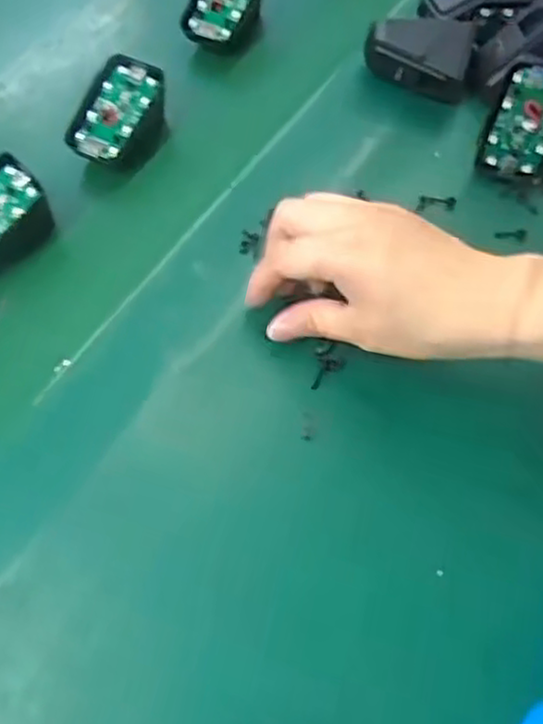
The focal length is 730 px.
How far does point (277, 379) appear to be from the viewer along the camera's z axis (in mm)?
383

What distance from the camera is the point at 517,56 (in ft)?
1.45

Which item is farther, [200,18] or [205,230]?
[200,18]

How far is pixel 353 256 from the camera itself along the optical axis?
323 millimetres

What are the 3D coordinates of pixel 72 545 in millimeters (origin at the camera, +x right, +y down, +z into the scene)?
(-93, 85, 345)

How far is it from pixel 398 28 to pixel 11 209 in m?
0.26

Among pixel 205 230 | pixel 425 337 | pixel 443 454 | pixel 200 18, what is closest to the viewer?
pixel 425 337

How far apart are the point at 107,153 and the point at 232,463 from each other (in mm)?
208

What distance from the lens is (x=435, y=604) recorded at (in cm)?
34.1

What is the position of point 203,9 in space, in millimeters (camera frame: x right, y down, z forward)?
(-48, -248, 487)

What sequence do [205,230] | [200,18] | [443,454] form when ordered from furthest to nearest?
1. [200,18]
2. [205,230]
3. [443,454]

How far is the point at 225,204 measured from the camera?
0.45 m

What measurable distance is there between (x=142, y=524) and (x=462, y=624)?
15.0cm

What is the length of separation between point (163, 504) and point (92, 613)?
56mm

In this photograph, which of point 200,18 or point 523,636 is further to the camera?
point 200,18

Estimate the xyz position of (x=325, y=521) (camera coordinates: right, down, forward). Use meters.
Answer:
(0.025, 0.075, 0.358)

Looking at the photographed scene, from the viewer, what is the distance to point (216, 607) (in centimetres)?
34.0

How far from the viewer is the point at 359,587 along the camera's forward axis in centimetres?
34.6

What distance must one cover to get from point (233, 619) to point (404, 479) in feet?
0.34

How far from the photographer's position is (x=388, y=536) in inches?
13.96

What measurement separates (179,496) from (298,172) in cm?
21.9

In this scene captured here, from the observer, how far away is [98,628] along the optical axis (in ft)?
1.09
